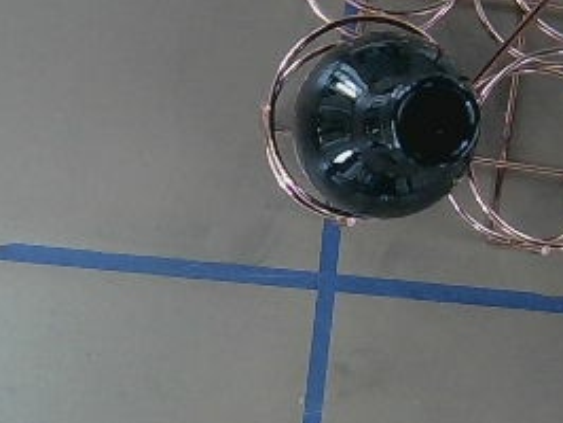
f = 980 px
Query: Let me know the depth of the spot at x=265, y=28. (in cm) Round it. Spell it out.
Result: Fifty-four centimetres
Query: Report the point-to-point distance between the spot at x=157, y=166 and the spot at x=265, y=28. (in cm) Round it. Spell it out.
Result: Nine centimetres
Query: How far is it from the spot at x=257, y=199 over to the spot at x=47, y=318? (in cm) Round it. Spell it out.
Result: Thirteen centimetres
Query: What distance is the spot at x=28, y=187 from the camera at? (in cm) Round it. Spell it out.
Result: Fifty-three centimetres
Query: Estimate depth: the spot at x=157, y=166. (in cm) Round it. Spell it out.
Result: Fifty-three centimetres
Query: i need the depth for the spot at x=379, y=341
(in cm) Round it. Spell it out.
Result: Fifty-four centimetres
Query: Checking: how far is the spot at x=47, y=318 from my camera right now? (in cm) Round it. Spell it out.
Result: Fifty-three centimetres
